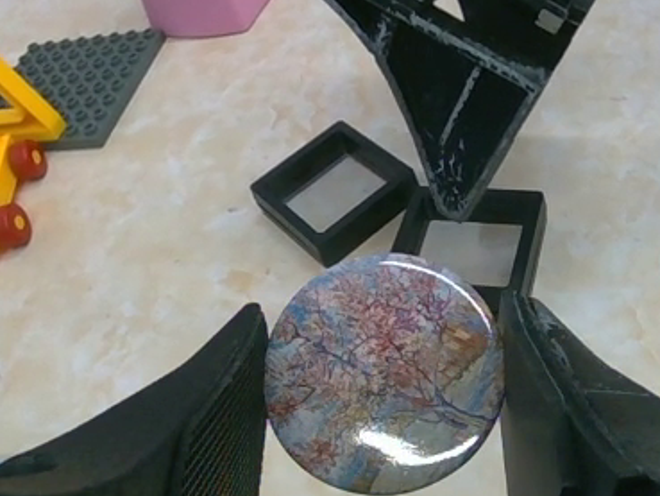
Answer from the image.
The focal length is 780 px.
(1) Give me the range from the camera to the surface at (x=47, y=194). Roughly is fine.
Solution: 537 millimetres
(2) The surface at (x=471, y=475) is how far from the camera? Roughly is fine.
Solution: 318 millimetres
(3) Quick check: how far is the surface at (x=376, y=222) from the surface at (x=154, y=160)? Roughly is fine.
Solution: 183 millimetres
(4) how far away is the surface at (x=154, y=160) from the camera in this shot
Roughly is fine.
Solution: 526 millimetres
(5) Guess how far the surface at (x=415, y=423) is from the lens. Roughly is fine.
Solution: 130 millimetres
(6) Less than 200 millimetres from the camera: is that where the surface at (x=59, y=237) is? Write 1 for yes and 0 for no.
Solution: 0
